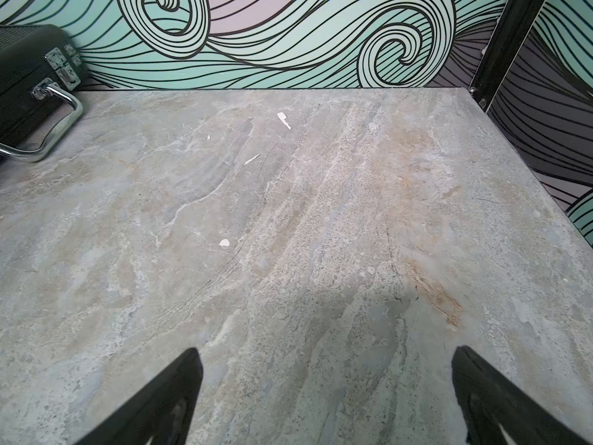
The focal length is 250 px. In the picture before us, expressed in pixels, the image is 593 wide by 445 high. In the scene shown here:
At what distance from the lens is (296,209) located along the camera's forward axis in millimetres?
235

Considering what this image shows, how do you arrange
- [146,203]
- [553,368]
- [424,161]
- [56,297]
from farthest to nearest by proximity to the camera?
[424,161]
[146,203]
[56,297]
[553,368]

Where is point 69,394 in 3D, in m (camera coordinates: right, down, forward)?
(-0.128, 0.091, 0.157)

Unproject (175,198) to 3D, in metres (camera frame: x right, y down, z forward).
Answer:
(-0.112, -0.021, 0.248)

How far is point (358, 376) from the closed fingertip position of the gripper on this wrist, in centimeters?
7.6

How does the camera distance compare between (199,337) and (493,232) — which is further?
(493,232)

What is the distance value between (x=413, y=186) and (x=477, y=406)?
0.206 meters

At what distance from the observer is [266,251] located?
209 mm

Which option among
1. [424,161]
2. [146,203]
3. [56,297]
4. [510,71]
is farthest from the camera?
[510,71]

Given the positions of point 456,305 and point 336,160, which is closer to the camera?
point 456,305

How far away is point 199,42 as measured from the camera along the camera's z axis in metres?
0.378

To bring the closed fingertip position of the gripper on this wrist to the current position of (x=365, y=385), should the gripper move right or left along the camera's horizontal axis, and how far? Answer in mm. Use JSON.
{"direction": "right", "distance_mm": 32}

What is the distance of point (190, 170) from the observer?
10.70 inches

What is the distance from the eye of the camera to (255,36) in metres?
0.369

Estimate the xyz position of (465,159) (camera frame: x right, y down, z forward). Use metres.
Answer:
(0.200, -0.069, 0.275)

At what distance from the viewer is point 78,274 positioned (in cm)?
20.4

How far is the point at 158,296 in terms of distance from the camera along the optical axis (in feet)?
0.625

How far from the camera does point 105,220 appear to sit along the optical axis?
9.24 inches

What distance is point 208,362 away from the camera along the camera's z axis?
162 millimetres

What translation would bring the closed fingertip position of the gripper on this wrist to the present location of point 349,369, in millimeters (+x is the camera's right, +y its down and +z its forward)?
(24, 36, 61)

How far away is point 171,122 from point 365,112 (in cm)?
25.1

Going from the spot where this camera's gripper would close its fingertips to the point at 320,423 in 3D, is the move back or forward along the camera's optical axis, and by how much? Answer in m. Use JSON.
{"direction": "forward", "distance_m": 0.046}

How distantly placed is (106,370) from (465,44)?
0.530 m

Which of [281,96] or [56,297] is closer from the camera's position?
[56,297]

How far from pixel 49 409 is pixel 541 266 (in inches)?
13.77

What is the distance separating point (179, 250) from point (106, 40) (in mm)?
350

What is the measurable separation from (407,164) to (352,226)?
10.9 cm
